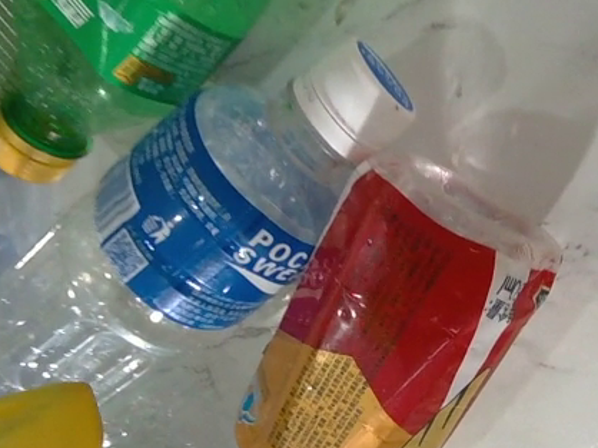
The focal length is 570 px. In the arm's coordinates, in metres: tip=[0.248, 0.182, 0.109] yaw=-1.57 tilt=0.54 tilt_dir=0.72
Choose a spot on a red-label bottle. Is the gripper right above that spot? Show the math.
Red-label bottle: at (388, 352)
Spot straight below the gripper: (439, 350)
Gap right in the image ≈ -0.013 m
Gap up in the image ≈ -0.002 m
Image right, in the arm's axes = (cos(yaw), sin(yaw)) = (cos(-1.57), sin(-1.57)) = (0.001, -1.000)
Image up, in the arm's axes = (-sin(yaw), cos(yaw)) = (1.000, 0.001)
Move = gap right * image right + gap up * image up = -0.013 * (0.001, -1.000) + (-0.002) * (1.000, 0.001) = (-0.002, 0.013) m
Goal = tip + move = (0.248, 0.182) + (-0.002, 0.013) = (0.246, 0.195) m
Length of the move = sqrt((-0.002)^2 + 0.013^2) = 0.013 m
Lined up (within 0.02 m)? 0.013 < 0.02, so yes
